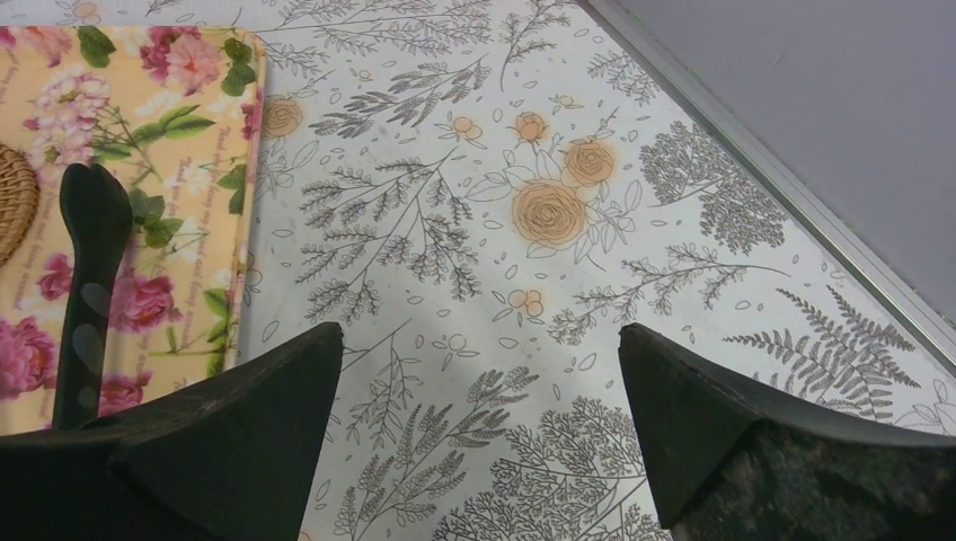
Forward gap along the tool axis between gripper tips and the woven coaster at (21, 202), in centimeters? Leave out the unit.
9.2

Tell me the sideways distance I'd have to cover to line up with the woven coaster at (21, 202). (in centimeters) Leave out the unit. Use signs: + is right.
-21.9

